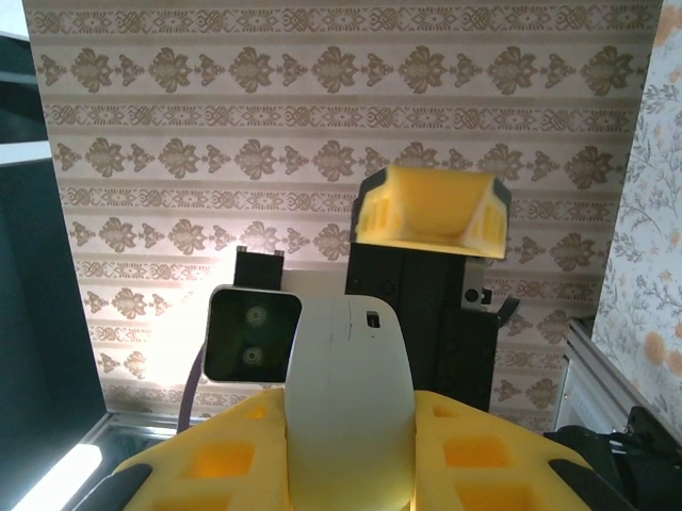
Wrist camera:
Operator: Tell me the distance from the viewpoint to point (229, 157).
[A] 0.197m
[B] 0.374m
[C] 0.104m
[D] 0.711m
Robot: D
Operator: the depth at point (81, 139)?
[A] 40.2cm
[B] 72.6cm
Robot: B
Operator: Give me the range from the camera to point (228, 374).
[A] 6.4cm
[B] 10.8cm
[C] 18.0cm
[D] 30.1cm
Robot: C
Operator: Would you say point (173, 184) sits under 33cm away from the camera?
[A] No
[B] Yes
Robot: A
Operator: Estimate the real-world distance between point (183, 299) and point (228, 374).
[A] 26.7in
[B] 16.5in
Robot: A
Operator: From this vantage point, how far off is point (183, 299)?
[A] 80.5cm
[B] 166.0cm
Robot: A
